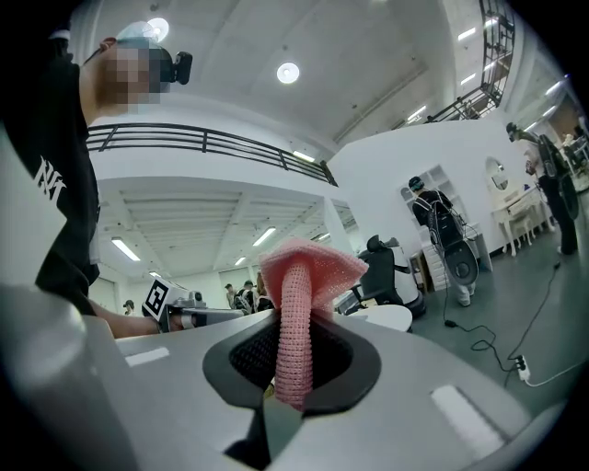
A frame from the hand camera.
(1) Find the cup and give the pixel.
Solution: I can't spot any cup.
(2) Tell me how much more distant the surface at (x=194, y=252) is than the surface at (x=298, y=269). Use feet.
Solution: around 12.5 feet
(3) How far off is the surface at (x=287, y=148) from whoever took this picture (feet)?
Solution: around 11.4 feet
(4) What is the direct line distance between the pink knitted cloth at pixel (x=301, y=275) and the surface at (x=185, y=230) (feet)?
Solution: around 11.6 feet
